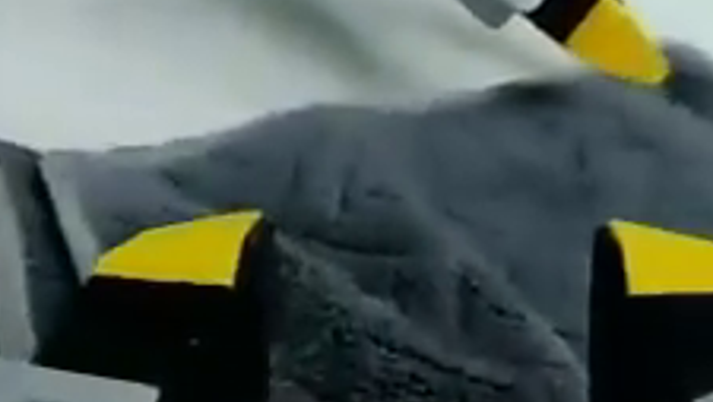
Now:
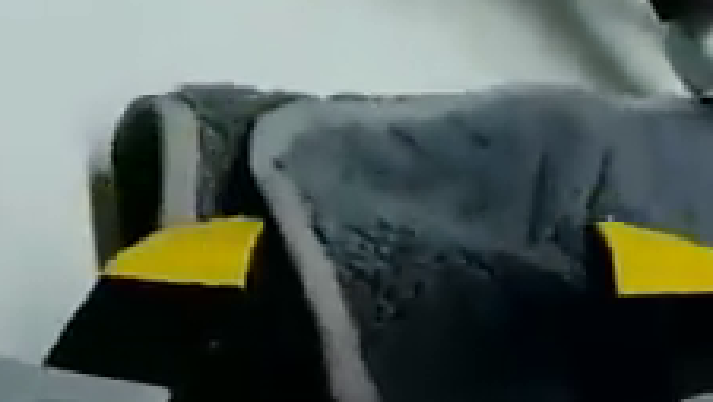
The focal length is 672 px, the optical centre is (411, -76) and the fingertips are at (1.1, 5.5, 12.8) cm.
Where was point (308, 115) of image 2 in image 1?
[89, 165]
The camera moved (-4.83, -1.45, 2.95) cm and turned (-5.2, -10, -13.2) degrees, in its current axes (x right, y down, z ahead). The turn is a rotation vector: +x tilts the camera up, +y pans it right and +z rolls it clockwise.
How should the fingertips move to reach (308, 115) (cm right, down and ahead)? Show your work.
In image 1: (89, 165)
Lens distortion: too large to triangulate
Estimated depth ≈ 14.1 cm
Right of the camera ≈ -2.2 cm
Down from the camera ≈ 4.2 cm
Offset = (right, down, depth) - fingertips = (-2.2, 4.2, 14.1) - (1.1, 5.5, 12.8) = (-3.3, -1.3, 1.3) cm
Between the fingers? maybe
